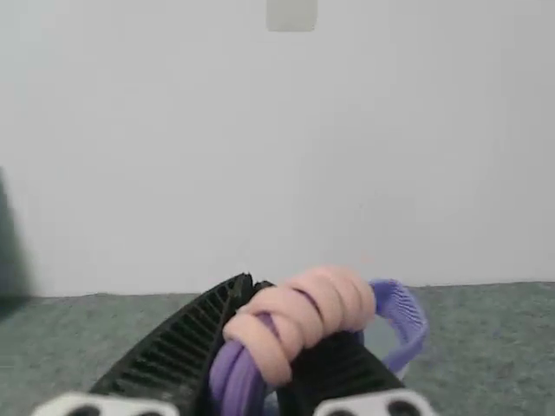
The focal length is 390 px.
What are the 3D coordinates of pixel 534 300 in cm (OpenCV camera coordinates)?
(30.5, 11.3, 48.2)

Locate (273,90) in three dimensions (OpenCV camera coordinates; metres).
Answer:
(-0.016, -0.141, 0.469)

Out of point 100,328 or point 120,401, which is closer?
point 120,401

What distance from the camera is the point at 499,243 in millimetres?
509

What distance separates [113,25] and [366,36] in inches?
11.74

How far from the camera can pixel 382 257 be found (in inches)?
20.75

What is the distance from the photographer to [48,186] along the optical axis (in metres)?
0.534

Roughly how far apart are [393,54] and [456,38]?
0.228ft

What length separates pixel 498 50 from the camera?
435 mm

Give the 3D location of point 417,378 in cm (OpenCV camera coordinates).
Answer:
(12.7, 16.4, 38.0)

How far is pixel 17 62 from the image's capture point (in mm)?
489

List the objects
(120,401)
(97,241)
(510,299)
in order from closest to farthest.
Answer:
(120,401) < (510,299) < (97,241)

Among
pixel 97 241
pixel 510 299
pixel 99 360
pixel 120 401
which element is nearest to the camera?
pixel 120 401

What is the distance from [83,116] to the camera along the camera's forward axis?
1.648 feet

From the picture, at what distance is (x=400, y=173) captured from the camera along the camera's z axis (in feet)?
1.599

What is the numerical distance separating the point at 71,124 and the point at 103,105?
0.052 m

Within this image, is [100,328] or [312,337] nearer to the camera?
[312,337]

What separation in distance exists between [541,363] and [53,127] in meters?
0.623

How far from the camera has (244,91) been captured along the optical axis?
1.549 ft

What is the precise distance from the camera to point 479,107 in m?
0.457

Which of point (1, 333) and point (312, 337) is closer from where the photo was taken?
point (312, 337)

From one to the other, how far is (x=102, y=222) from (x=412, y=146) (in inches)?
16.68

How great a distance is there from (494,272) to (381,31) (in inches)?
13.47
